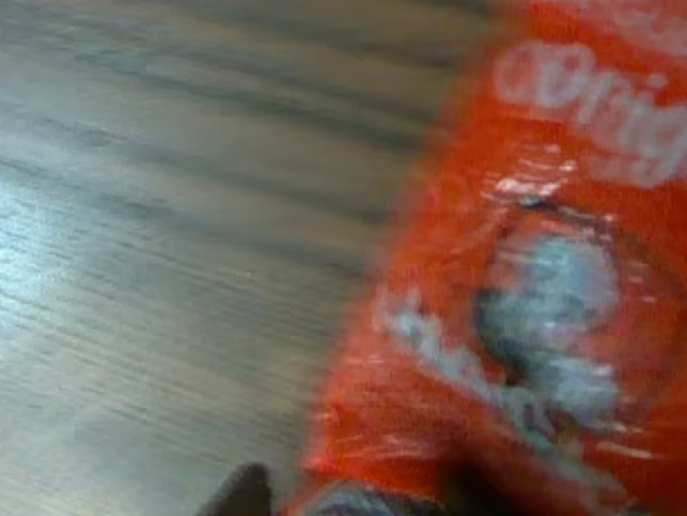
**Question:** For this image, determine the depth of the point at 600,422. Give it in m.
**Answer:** That's 0.078 metres.

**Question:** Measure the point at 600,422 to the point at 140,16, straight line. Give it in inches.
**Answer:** Around 3.0 inches, point to point.

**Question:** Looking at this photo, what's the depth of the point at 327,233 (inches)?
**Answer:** Roughly 3.9 inches from the viewpoint.

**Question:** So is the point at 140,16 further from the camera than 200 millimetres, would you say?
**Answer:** No.

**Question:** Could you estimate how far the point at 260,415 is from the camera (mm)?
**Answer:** That's 113 millimetres.

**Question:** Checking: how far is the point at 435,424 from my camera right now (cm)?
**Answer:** I'd estimate 8.5 centimetres.

